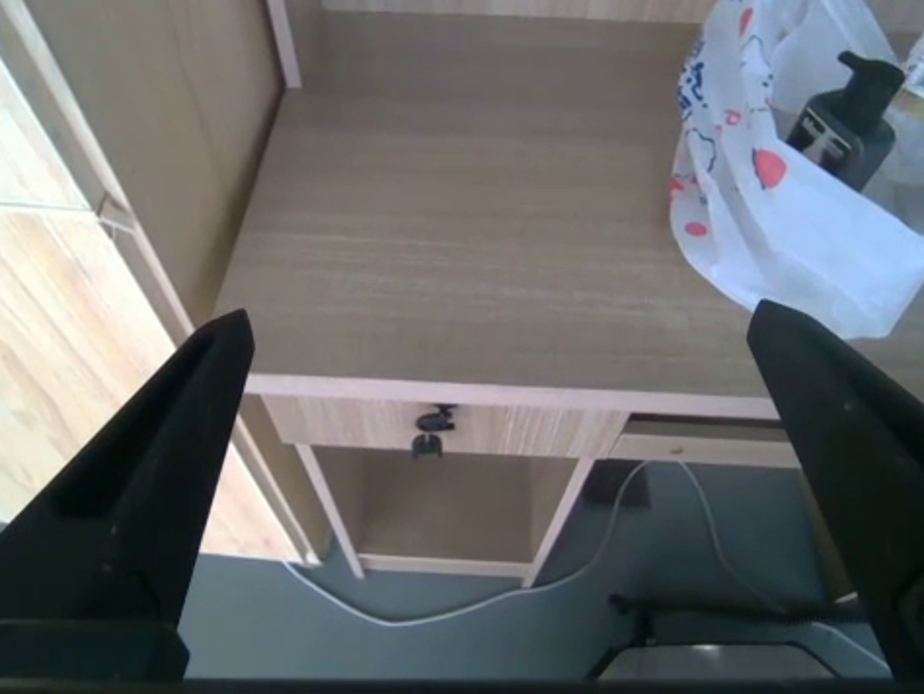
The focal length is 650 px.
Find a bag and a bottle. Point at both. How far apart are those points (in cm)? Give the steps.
Bag: at (796, 242), depth: about 43.3 cm
Bottle: at (843, 131), depth: about 45.1 cm
Offset in the image plane: about 9.3 cm
Depth offset = 45.1 - 43.3 = 1.8 cm
Total distance = sqrt(offset in the image plane^2 + depth offset^2) = sqrt(9.3^2 + 1.8^2) = 9.5 cm
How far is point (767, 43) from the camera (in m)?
0.46
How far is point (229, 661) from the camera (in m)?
0.99
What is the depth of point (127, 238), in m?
0.41
